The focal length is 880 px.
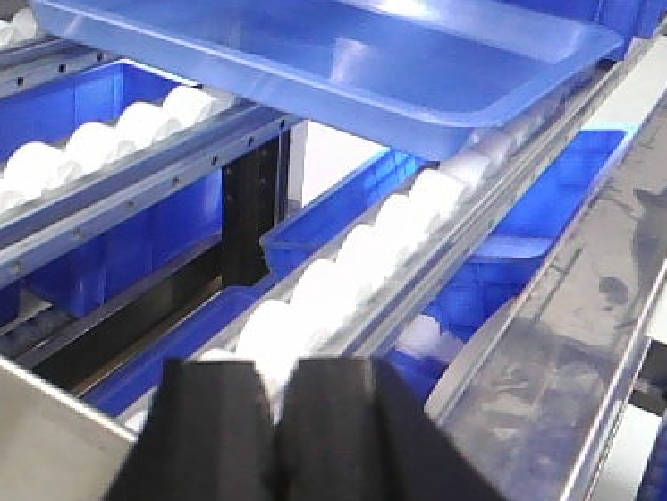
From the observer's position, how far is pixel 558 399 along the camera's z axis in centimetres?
26.1

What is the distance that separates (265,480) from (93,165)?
0.34m

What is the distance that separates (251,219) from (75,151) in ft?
2.61

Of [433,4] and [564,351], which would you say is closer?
[564,351]

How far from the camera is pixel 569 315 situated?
0.30 metres

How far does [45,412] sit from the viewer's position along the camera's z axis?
237 mm

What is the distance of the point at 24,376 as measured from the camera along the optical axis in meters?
0.24

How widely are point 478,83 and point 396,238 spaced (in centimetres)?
20.7

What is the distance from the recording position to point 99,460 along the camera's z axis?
23.4 cm

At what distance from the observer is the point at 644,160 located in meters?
0.42

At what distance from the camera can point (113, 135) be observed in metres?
0.42

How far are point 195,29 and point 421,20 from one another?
0.546 ft

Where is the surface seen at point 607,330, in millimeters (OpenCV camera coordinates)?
(87, 25, 294)

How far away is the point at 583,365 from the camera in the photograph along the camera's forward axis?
0.28 meters

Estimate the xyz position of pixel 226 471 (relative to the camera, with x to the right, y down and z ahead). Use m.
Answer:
(-0.011, 0.022, 0.089)

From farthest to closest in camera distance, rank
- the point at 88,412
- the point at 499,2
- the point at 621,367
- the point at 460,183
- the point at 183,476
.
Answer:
the point at 499,2, the point at 460,183, the point at 621,367, the point at 88,412, the point at 183,476

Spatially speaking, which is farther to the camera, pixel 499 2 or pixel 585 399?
pixel 499 2

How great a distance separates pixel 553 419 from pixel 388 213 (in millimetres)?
156

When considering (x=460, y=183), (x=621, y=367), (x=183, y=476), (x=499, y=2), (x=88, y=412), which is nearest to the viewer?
(x=183, y=476)

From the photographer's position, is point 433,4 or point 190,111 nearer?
point 190,111

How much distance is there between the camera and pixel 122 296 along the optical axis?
99.3cm

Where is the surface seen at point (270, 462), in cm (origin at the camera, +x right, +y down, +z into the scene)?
(-0.7, 2.2, 9.4)

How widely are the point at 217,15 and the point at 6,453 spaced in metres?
0.42
